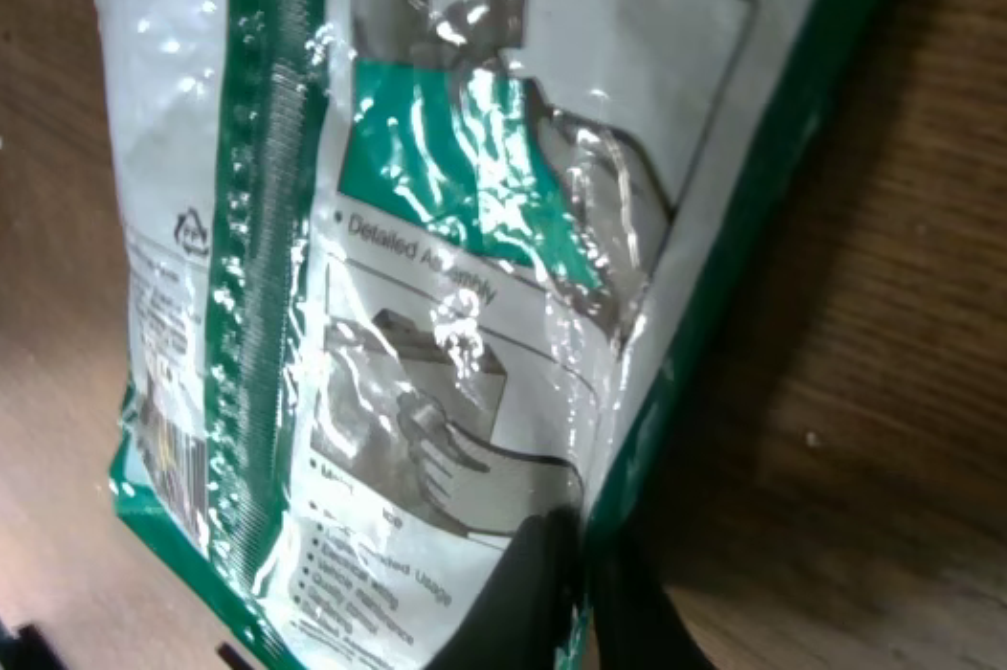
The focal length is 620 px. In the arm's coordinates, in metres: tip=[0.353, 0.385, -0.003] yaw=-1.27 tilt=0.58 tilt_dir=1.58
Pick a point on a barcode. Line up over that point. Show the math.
Barcode: at (171, 448)
Where the gripper would land: (575, 551)
Offset right in the picture ≈ -0.100 m
Offset up in the picture ≈ -0.006 m, after correcting for the viewing angle (in raw pixels, the point is above the landing spot)
Picture right, in the arm's axes = (cos(yaw), sin(yaw)) = (cos(-1.27), sin(-1.27)) = (0.296, -0.955)
Picture up, in the arm's axes = (-sin(yaw), cos(yaw)) = (0.955, 0.296)
Move = offset right · picture right + offset up · picture up = -0.100 · (0.296, -0.955) + (-0.006) · (0.955, 0.296) = (-0.035, 0.094) m
Goal = tip + move = (0.353, 0.385) + (-0.035, 0.094) = (0.318, 0.479) m
Length of the move = √((-0.035)² + 0.094²) = 0.100 m
Lined up before the move (within 0.02 m)? 0.100 ≥ 0.02, so no
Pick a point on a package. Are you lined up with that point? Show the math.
Package: at (452, 171)
Where the gripper would land: (575, 551)
Offset right in the picture ≈ -0.017 m
Offset up in the picture ≈ 0.057 m
Picture right, in the arm's axes = (cos(yaw), sin(yaw)) = (cos(-1.27), sin(-1.27)) = (0.296, -0.955)
Picture up, in the arm's axes = (-sin(yaw), cos(yaw)) = (0.955, 0.296)
Move = offset right · picture right + offset up · picture up = -0.017 · (0.296, -0.955) + 0.057 · (0.955, 0.296) = (0.049, 0.033) m
Goal = tip + move = (0.353, 0.385) + (0.049, 0.033) = (0.402, 0.418) m
Length of the move = √(0.049² + 0.033²) = 0.059 m
Lined up (within 0.02 m)? 0.059 ≥ 0.02, so no
